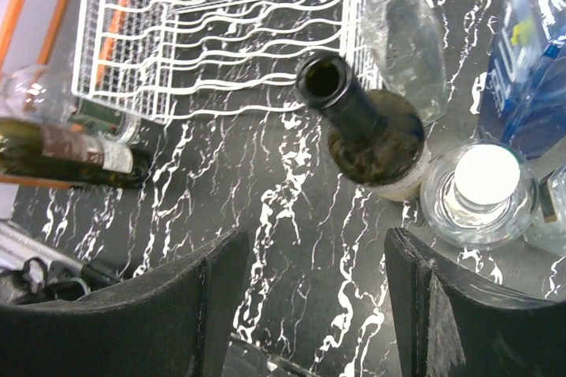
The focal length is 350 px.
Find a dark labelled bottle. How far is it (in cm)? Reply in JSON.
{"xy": [46, 152], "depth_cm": 43.0}
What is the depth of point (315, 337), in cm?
45.3
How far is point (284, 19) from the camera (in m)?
0.516
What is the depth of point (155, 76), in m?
0.592
